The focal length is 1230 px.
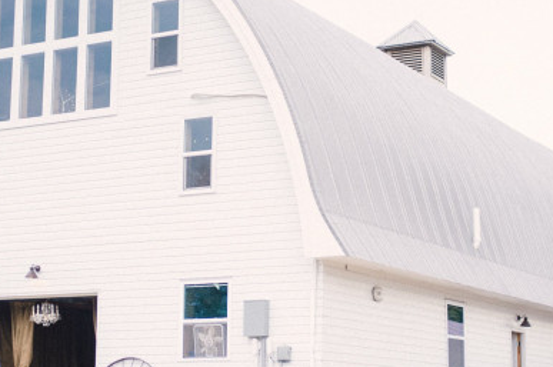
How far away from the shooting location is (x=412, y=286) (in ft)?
80.0

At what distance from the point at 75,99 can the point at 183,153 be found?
297 centimetres

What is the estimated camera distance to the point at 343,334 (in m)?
21.6

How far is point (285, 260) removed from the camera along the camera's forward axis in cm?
2140

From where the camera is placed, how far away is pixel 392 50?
125ft

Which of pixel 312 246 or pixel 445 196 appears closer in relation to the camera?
pixel 312 246

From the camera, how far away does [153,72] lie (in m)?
23.5

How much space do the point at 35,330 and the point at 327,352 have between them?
28.0 ft

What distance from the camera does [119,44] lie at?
24.0 metres

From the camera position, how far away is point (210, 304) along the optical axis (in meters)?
22.1

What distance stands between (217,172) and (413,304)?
4968mm

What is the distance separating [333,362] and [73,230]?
587cm

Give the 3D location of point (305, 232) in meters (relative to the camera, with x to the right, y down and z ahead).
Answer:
(0.48, 0.81, 20.64)

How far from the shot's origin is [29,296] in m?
24.0

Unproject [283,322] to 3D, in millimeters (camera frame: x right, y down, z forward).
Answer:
(121, 2371, 21187)

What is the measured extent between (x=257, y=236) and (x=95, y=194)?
3.69 metres

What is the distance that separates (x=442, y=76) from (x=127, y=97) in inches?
652

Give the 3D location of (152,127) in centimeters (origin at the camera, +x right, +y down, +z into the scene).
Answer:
(-235, -105, 2328)

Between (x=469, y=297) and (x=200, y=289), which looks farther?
(x=469, y=297)

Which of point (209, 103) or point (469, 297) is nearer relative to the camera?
point (209, 103)

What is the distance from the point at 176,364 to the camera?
22.0 m
